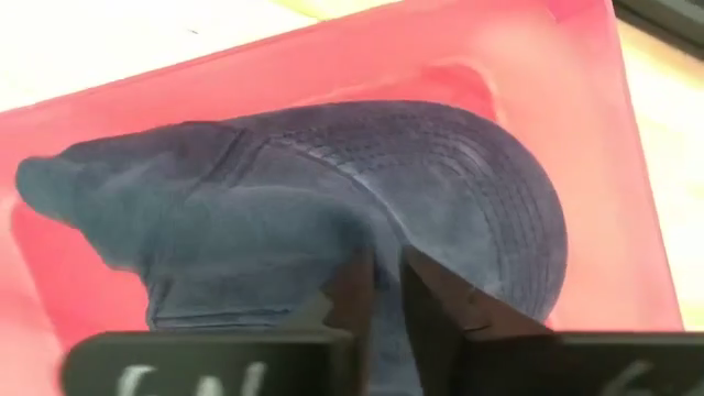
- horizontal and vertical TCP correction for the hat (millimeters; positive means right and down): -48, -17
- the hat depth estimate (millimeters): 107
